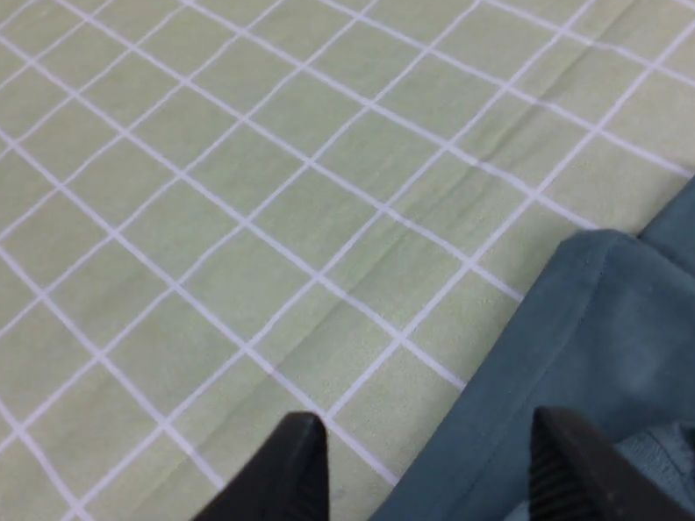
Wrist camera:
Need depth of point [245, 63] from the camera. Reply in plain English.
Somewhere near 420 mm.
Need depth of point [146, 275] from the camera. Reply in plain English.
Somewhere near 356 mm.
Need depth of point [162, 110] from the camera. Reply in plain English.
Somewhere near 418 mm.
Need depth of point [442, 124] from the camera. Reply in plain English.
Somewhere near 352 mm.
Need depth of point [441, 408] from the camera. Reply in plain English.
Somewhere near 276 mm.
